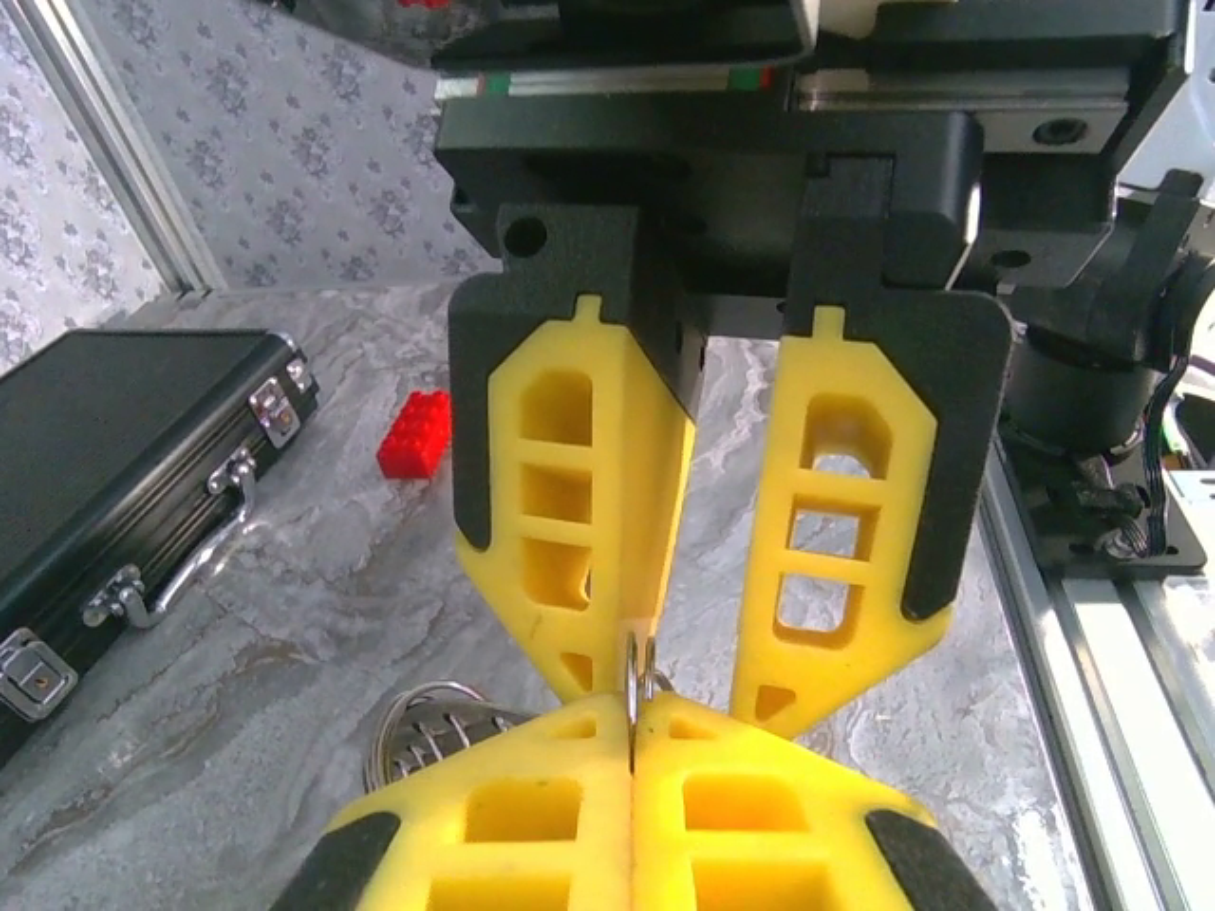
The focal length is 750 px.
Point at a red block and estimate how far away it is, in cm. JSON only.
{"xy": [411, 450], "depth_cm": 45.4}
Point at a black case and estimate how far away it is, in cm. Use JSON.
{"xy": [137, 435], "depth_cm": 41.6}
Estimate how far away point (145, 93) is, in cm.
69.1
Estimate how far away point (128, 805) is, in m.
0.320
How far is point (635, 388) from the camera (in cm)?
10.3
